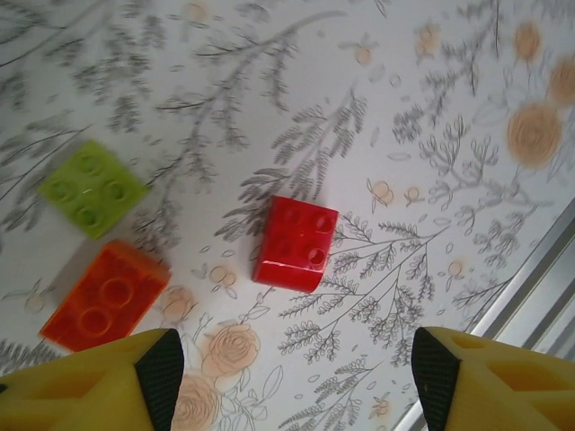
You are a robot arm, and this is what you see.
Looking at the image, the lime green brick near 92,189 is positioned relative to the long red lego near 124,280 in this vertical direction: up.
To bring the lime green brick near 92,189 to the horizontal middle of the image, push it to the right.
